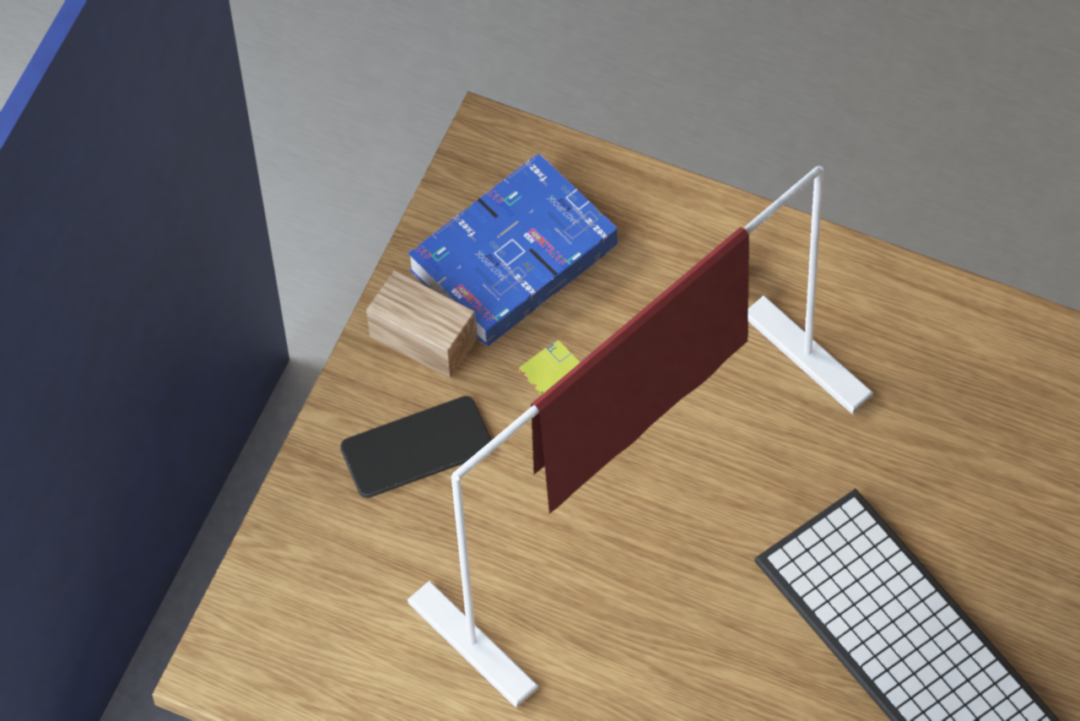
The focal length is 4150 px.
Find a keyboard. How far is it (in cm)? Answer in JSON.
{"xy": [893, 621], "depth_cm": 415.3}
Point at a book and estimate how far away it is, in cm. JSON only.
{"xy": [515, 247], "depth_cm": 434.6}
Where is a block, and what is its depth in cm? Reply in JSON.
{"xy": [422, 323], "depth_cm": 427.6}
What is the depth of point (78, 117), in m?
4.238
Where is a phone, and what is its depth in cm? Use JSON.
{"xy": [415, 447], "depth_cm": 426.8}
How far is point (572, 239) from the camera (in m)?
4.349
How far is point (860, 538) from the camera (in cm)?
419.5
